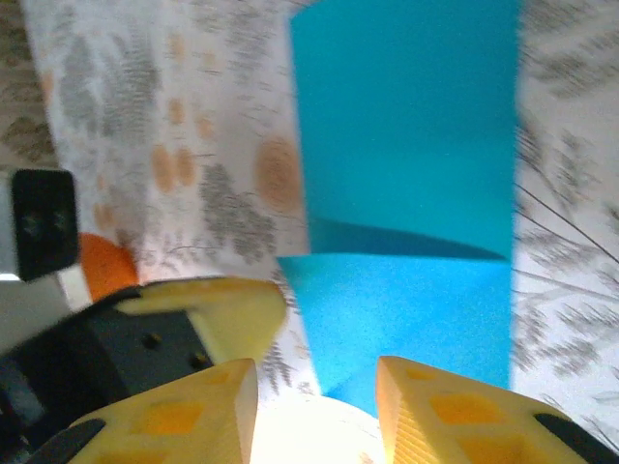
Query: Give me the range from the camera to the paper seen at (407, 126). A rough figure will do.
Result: Approx. 14 cm.
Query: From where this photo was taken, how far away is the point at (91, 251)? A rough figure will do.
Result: Approx. 37 cm.
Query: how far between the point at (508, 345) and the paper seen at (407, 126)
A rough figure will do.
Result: Approx. 9 cm.
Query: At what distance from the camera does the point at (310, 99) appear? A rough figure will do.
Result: Approx. 18 cm.
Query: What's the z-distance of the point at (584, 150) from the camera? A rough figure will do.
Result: Approx. 11 cm.
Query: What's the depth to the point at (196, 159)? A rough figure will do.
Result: Approx. 26 cm.
